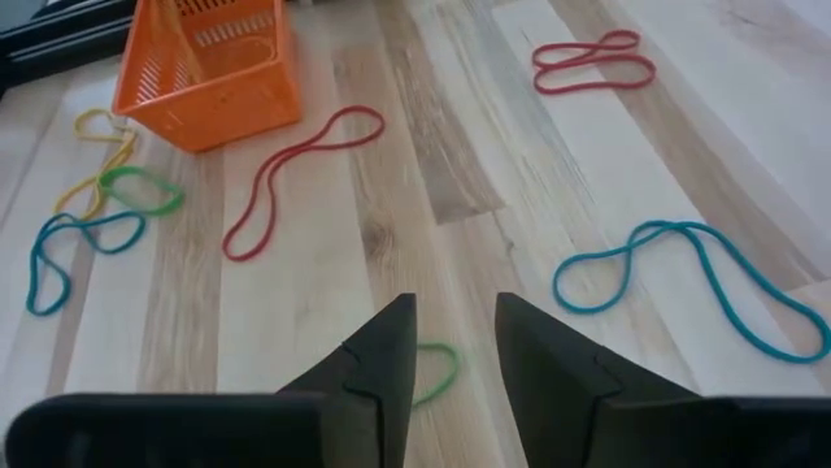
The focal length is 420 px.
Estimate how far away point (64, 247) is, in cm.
28.4
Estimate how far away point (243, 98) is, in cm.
26.7
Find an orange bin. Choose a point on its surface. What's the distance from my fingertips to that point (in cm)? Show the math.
Where the fingertips would meet: pixel (458, 309), depth ≈ 10.9 cm
Orange bin: pixel (205, 112), depth ≈ 27.0 cm
Forward = object depth − fingertip depth = 27.0 − 10.9 = 16.1 cm
Right of the fingertips ≈ -14.8 cm
Down from the fingertips ≈ -9.9 cm
Distance = √(forward² + right² + down²) = √(16.1² + (-14.8)² + (-9.9)²) = 24.0 cm
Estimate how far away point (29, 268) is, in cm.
28.0
